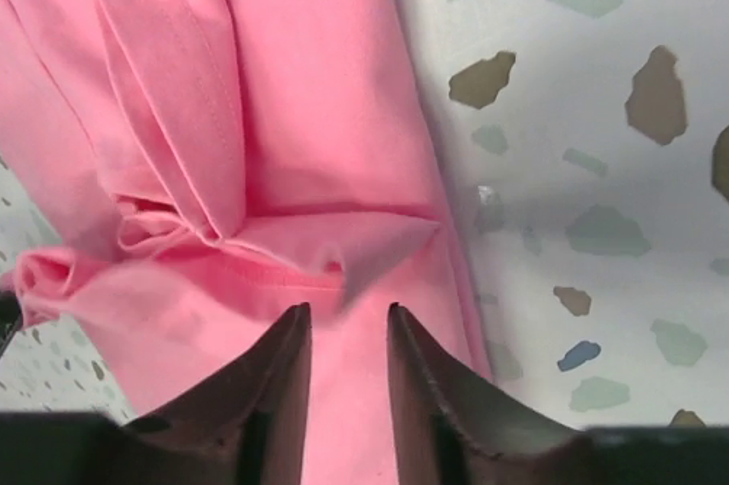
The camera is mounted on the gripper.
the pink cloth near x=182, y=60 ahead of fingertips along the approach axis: 6.5 centimeters
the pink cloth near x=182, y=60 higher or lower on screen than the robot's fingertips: Higher
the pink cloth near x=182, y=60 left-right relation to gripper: Left
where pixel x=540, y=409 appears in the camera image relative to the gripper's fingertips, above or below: Below
